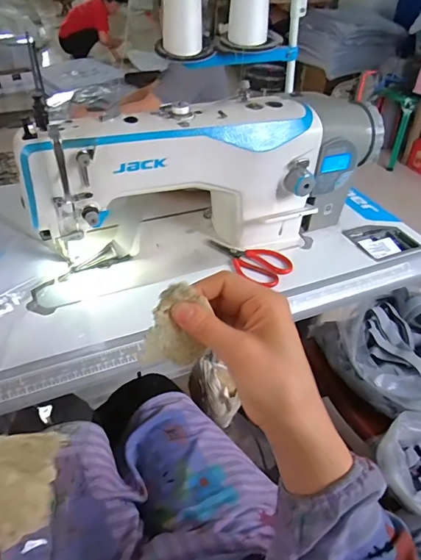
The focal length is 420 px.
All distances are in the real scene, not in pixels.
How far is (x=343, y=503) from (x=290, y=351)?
10.9cm

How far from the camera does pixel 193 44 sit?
82.1 cm

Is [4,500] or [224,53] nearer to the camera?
[4,500]

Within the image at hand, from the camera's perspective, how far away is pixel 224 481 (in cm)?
55.7

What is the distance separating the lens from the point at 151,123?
1.905ft

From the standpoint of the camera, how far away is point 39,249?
0.702 m

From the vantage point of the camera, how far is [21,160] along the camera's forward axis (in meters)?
0.531

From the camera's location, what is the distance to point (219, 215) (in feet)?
2.481

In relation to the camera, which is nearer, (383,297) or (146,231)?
(146,231)

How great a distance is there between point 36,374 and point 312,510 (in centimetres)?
37.9

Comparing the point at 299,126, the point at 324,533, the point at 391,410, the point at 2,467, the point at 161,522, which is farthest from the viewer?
the point at 391,410

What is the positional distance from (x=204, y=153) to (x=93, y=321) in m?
0.290

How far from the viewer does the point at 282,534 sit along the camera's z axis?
315mm

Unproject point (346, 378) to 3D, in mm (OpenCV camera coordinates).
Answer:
(292, 213, 911)

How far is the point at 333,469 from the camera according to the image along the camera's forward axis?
302mm

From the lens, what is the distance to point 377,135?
72.2 cm

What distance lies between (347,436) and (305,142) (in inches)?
24.49

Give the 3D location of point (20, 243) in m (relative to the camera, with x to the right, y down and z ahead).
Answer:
(-0.319, -0.061, 0.713)

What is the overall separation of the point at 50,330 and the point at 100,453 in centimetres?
18.9

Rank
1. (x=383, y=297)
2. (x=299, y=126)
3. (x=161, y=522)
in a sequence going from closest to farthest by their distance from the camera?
(x=161, y=522)
(x=299, y=126)
(x=383, y=297)

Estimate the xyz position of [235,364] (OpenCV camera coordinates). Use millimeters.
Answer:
(18, 60, 300)

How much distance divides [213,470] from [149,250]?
14.64 inches

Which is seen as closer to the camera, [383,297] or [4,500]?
[4,500]
